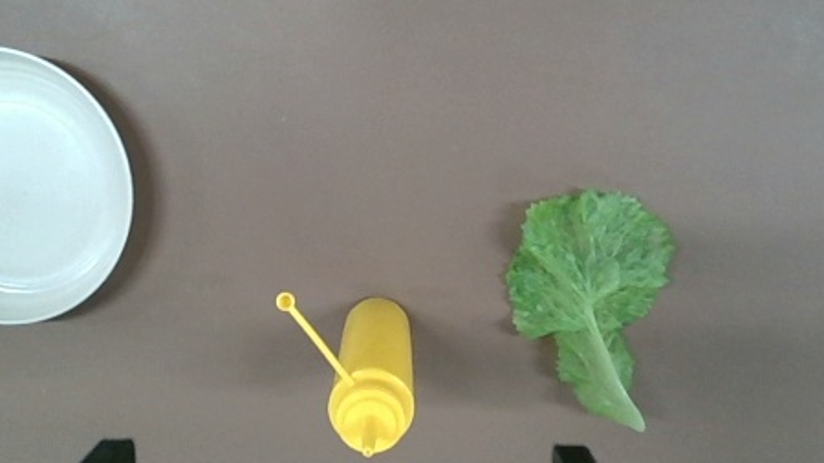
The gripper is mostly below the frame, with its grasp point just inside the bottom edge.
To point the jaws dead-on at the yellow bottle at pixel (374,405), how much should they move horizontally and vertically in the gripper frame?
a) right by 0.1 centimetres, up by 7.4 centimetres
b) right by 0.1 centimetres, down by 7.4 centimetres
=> b
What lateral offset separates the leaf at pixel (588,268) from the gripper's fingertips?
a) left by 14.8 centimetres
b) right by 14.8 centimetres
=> b
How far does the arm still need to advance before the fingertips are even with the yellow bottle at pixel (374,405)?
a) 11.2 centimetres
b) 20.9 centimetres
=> b
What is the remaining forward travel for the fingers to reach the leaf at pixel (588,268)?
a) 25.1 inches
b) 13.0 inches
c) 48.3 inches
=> b
